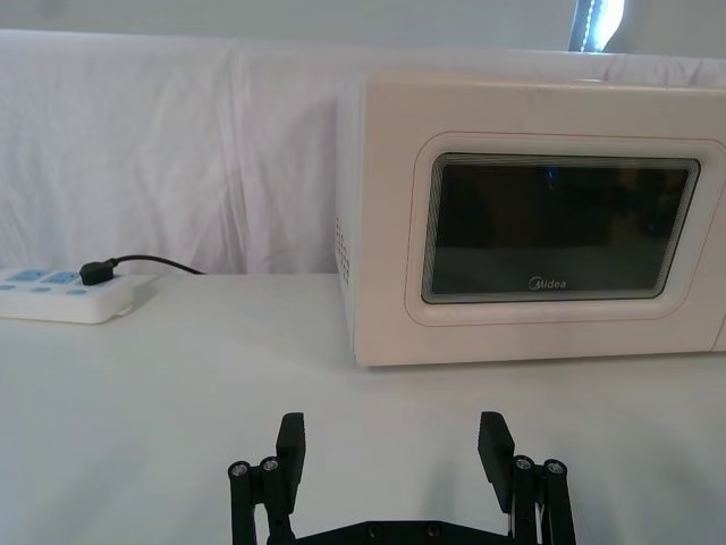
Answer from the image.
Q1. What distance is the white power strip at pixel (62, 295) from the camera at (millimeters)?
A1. approx. 481mm

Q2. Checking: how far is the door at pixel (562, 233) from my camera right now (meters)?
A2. approx. 0.380m

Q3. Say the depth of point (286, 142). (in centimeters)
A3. approx. 63.7cm

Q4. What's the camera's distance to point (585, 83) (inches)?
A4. approx. 13.0in

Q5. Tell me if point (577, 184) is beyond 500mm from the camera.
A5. nope

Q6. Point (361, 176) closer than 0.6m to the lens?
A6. yep

